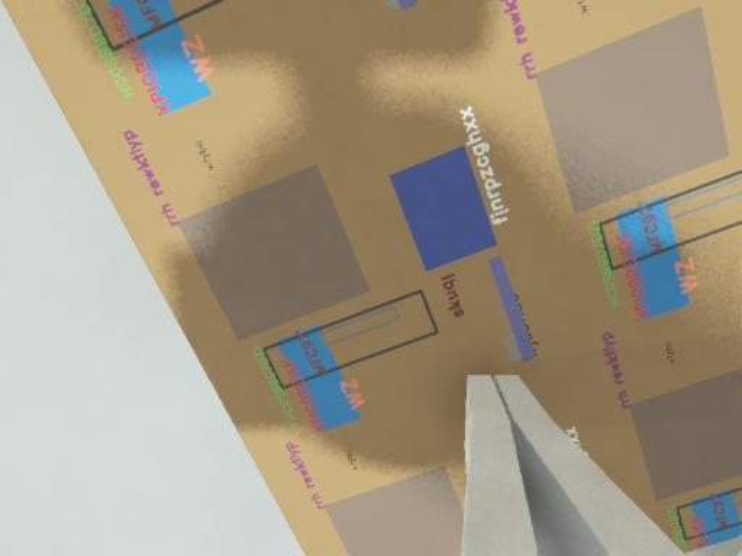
Lateral shift needed to align the end effector with the surface at (705, 491) in cm?
Answer: 6 right
Where is the box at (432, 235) relative to my fingertips, in my own frame in cm?
Answer: 1 left, 4 up, 0 forward
Gripper-to-surface at (649, 307) alignment offset, please. Answer in cm.
Answer: 4 right, 2 up
what sideways move puts the gripper in line with the surface at (660, 388) in cm?
Answer: 4 right
